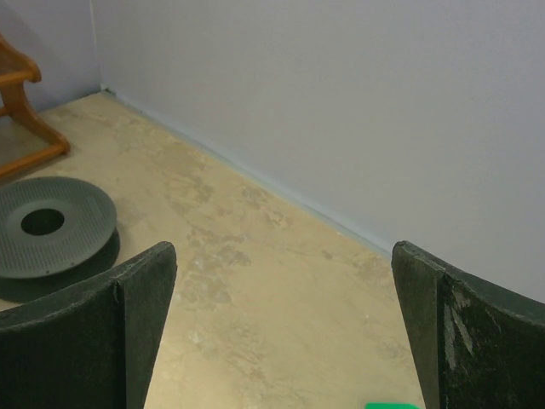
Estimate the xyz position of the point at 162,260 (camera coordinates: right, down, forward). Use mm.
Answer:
(-39, 20, 134)

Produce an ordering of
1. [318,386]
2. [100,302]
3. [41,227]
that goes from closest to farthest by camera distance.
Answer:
[100,302] → [318,386] → [41,227]

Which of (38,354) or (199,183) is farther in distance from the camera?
(199,183)

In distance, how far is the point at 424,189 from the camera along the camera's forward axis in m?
0.648

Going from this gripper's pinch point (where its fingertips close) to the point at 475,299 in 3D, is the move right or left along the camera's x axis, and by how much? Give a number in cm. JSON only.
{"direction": "right", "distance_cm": 4.3}

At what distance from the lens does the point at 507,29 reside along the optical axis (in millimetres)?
472

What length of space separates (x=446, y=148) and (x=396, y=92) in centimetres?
12.3

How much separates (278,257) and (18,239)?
39.5cm

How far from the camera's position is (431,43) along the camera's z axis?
52.8cm

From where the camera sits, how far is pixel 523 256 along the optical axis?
60.9 centimetres

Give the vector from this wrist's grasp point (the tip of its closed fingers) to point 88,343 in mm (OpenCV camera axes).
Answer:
(-47, 14, -64)

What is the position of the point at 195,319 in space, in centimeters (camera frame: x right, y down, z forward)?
(-11.5, 17.2, 55.7)

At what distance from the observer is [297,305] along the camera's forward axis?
0.605m

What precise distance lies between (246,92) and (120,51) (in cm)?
36.5

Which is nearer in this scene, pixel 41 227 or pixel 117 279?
pixel 117 279

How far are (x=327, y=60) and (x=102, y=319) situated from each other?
24.22 inches

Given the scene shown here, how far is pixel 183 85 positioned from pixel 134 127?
15.3 cm

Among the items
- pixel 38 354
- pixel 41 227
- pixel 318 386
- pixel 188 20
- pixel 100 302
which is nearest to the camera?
pixel 38 354

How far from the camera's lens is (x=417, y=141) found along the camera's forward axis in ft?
2.008

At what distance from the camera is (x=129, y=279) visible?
0.106 metres

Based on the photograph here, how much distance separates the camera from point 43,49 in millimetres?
835

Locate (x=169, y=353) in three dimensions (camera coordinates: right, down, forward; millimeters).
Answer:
(-143, 206, 513)

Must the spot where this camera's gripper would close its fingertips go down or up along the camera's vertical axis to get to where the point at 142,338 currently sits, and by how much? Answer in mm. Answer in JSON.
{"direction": "down", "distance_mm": 24}

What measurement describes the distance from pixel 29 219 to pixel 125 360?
56.4 cm

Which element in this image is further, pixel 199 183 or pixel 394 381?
pixel 199 183

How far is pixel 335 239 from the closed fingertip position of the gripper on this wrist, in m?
0.596

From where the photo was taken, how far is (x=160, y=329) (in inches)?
5.21
